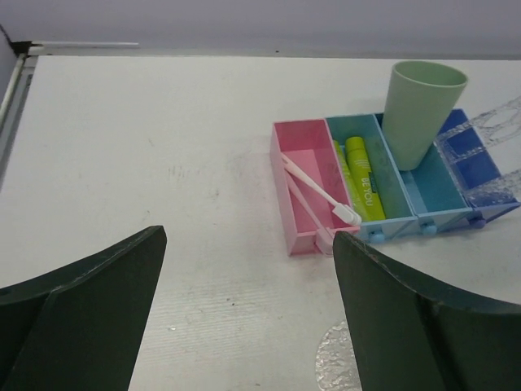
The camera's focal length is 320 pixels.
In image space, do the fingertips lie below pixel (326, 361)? no
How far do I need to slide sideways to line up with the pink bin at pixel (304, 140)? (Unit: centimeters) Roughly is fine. right: 7
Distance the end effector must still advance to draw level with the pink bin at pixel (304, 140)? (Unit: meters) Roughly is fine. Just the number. 0.29
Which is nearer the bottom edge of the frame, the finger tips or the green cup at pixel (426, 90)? the finger tips
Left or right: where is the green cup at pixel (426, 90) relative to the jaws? right
